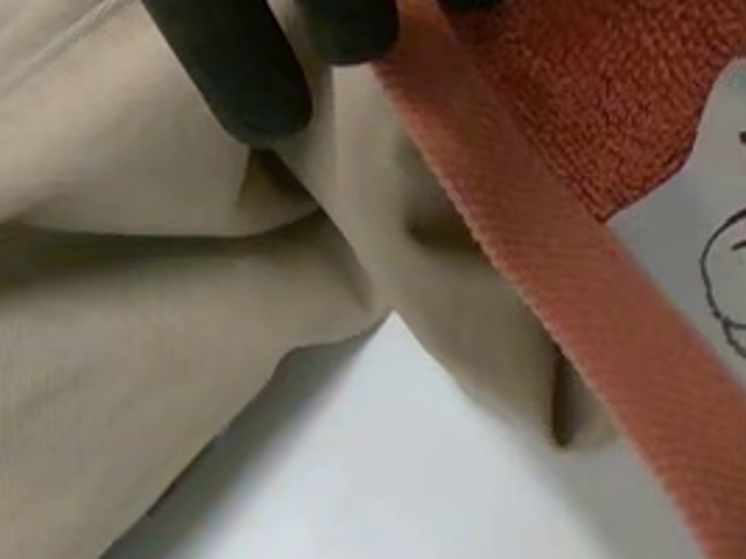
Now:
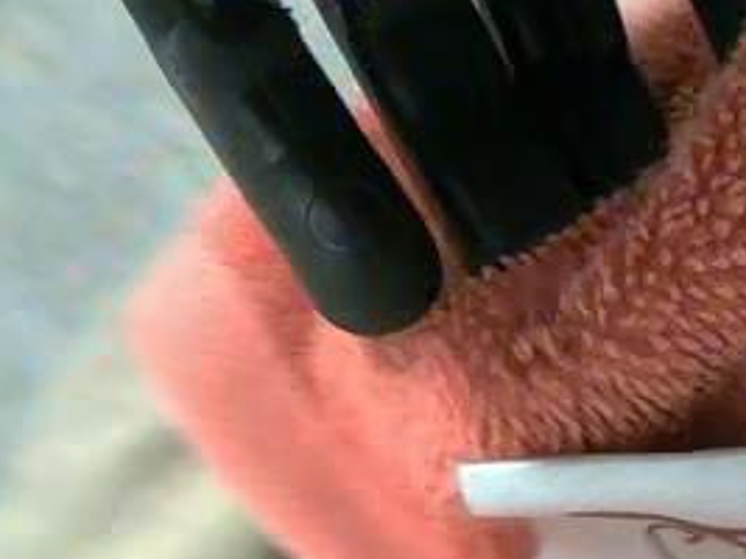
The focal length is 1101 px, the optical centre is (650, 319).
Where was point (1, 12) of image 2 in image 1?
out of view
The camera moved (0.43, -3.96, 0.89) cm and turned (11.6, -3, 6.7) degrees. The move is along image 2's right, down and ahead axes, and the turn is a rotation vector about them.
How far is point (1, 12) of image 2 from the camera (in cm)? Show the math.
Match in image 1: out of view, so can't triangulate
Estimated depth ≈ 50.7 cm
